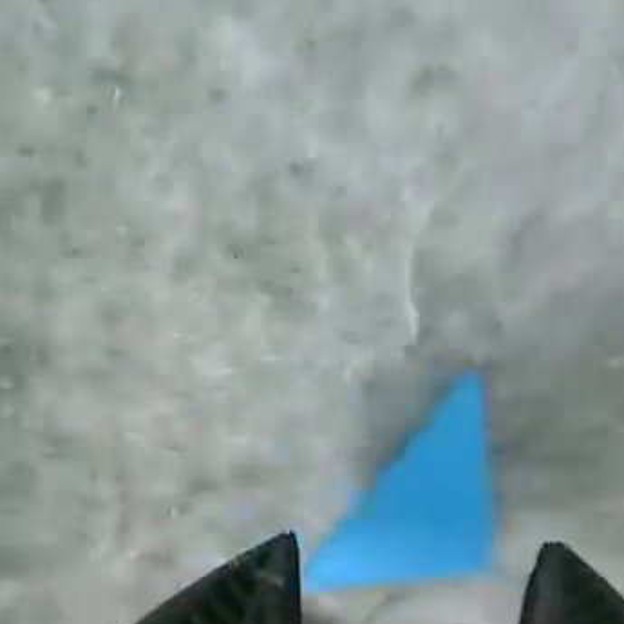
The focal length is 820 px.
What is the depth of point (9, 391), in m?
0.156
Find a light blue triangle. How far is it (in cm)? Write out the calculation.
Pixel: (424, 507)
Edges: (378, 471), (490, 566)
Size in pixels = √((490 − 378)² + (566 − 471)²) = 147 px
Real size ≈ 2.8 cm
Depth = focal length × real size ÷ size in pixels = 820 × 2.8 ÷ 147 = 15.6 cm
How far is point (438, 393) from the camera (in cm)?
15.2
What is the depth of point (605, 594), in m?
0.111
